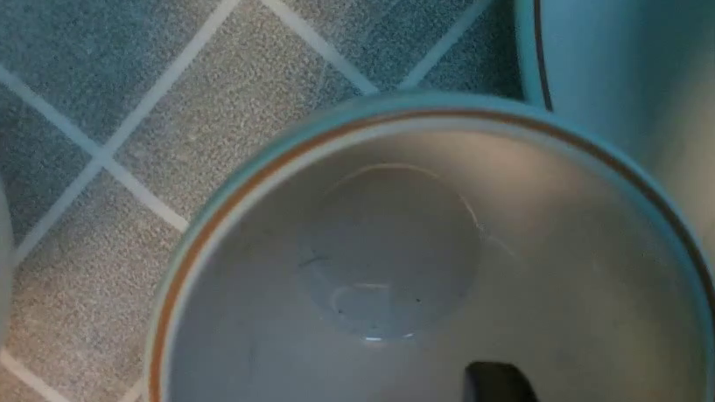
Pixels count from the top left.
The depth of point (501,72) is 16.2 cm.
In this image, the depth of point (472,52) is roughly 16.1 cm.
From point (472,52) to point (36,308) it is 10.5 cm.
The depth at point (59,314) is 16.6 cm.
Point (501,72) lies at a distance from point (155,222) of about 7.7 cm.
From point (59,314) to point (431,23) it is 9.8 cm.
The distance between the camera and point (431,23) comes out to 15.9 cm.
Looking through the camera, point (36,308) is about 16.6 cm away.
